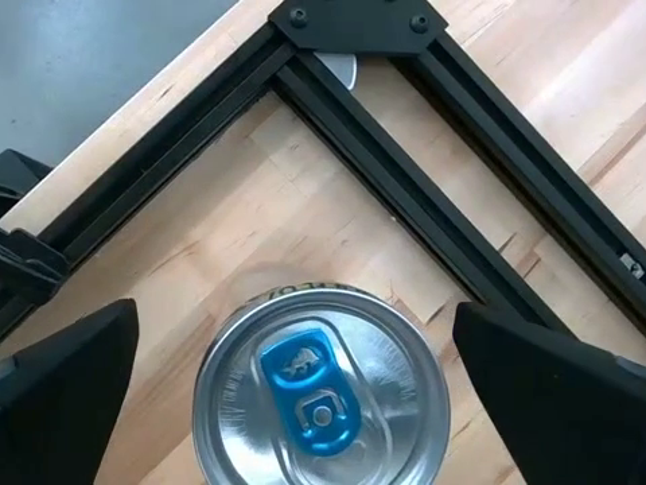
For this image, determine the depth of the can at pixel [319, 391]. I need it in inches. -> 3.6 inches.
Calculate the end-effector-frame translation, excluding approach, that aligns the gripper with the can at pixel [319, 391]. I need it in inches. -> Right 0.0 inches and down 0.2 inches.
